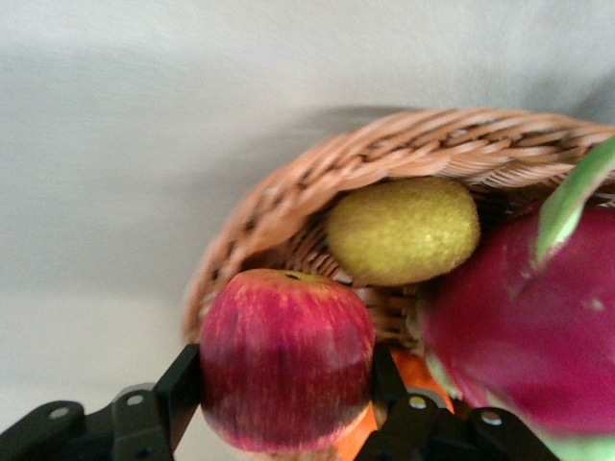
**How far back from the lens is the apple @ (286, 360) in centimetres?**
12.6 cm.

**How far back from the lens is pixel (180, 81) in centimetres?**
19.0 cm.

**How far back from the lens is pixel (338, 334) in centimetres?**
13.4 cm.

